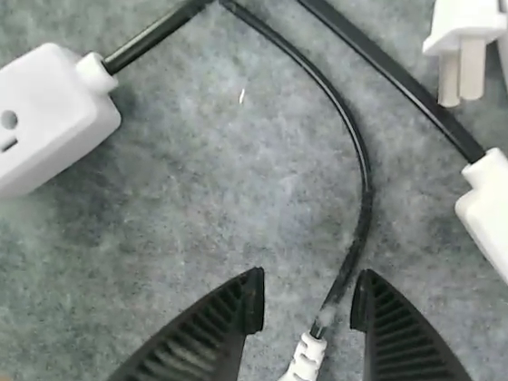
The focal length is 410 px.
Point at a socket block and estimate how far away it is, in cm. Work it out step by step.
Location: (45, 119)
Endpoints: (60, 46), (60, 171)
Apparent size = 171 − 46 = 125 px
Physical size ≈ 3.9 cm
Depth = focal length × physical size / apparent size = 410 × 3.9 / 125 = 12.8 cm
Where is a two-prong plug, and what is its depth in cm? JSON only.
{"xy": [458, 50], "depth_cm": 10.7}
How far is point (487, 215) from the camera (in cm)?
11.2
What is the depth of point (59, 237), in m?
0.152
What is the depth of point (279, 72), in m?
0.128
